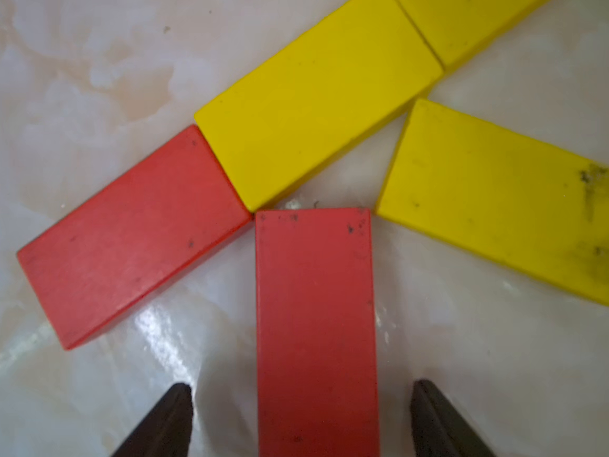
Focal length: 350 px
Tell me if the tool tip is pointed at the yellow block near (x=485, y=188) with no more than 3.9 cm of miss.
Options: Yes | No
No
In the direction the gripper is pointing, how far off is the yellow block near (x=485, y=188)?
Options: 1 cm | 9 cm | 5 cm | 2 cm
2 cm
Is the separation between the red block near (x=317, y=389) and the tool tip below 2.9 cm?
Options: No | Yes
Yes
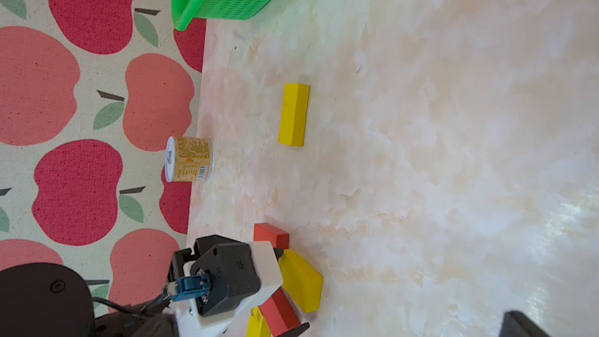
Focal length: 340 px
In the direction the gripper is pointing, how far off is the slanted yellow block near (x=260, y=328)?
Options: 39 cm | 4 cm | 9 cm | 19 cm
19 cm
Is the separation between the red block near (x=263, y=228) and the tool tip below 20 cm?
Options: No | Yes
No
